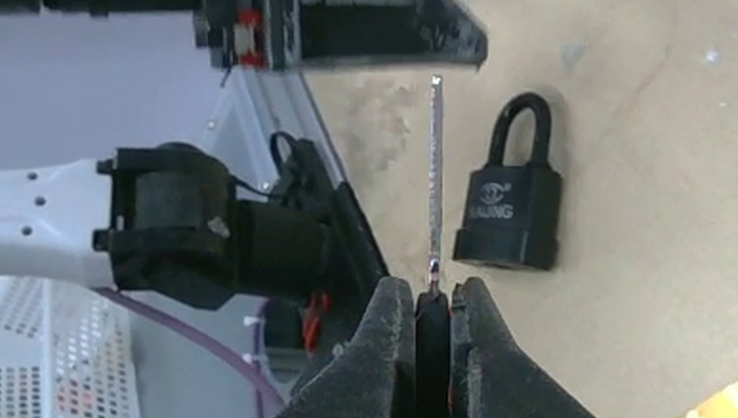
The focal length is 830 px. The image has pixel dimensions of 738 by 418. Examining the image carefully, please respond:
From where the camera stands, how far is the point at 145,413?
0.844 metres

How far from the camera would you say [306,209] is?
1.917 ft

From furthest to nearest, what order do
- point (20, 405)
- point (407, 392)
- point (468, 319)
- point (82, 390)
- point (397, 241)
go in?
1. point (20, 405)
2. point (82, 390)
3. point (397, 241)
4. point (468, 319)
5. point (407, 392)

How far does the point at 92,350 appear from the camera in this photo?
84.7cm

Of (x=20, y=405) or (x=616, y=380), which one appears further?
(x=20, y=405)

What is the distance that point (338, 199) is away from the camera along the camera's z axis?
1.879 ft

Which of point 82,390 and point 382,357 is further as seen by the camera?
point 82,390

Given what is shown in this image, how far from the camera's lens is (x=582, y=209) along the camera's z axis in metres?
0.380

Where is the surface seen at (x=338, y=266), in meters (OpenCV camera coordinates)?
(-0.019, 0.038, 0.549)

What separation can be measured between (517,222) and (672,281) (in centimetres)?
7.9

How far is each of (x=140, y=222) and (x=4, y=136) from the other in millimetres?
374

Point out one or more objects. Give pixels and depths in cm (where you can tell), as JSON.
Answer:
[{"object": "black padlock", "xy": [513, 197], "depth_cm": 38.6}, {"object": "key", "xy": [437, 186]}]

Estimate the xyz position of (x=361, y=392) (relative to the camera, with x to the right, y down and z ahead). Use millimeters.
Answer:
(-1, 20, 92)

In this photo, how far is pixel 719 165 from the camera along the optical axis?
12.53 inches

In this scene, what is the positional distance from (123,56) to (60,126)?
0.307 feet

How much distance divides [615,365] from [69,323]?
63.7cm

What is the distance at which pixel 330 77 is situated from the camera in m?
0.636

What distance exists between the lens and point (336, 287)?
549 mm
